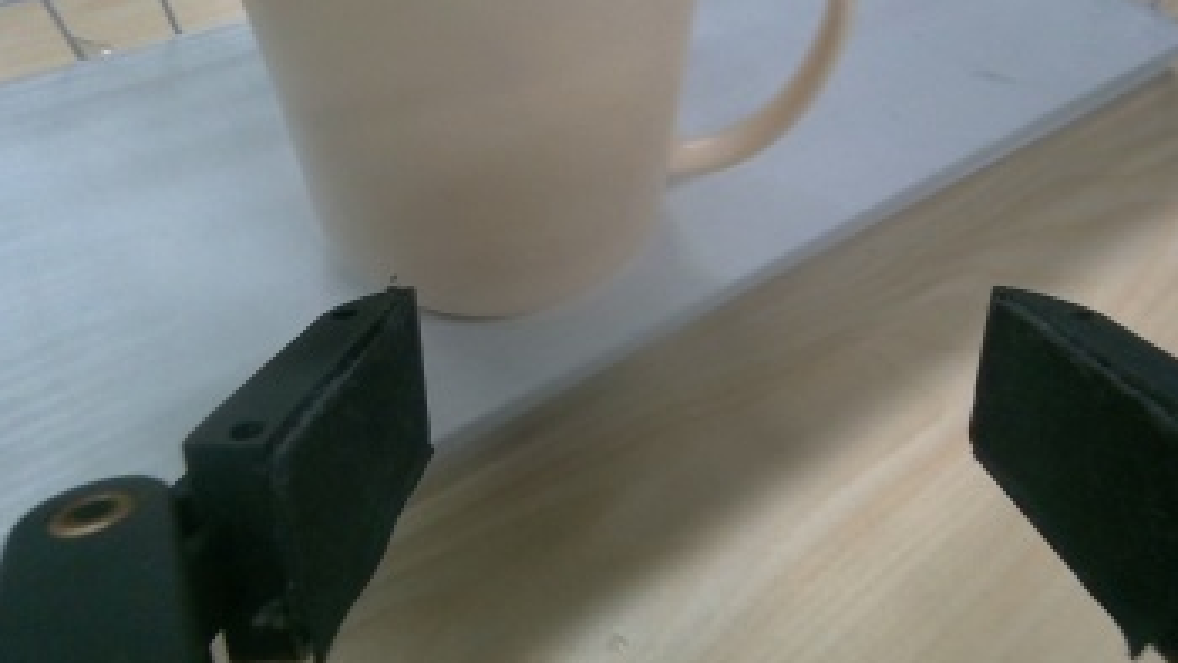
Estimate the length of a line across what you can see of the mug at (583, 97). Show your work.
Actual size ≈ 11.0 cm
Edge pixels: (281, 97), (812, 97)
Size in pixels = 812 - 281 = 531 px
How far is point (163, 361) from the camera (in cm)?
15.5
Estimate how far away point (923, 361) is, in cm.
19.4
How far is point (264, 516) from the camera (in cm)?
6.4
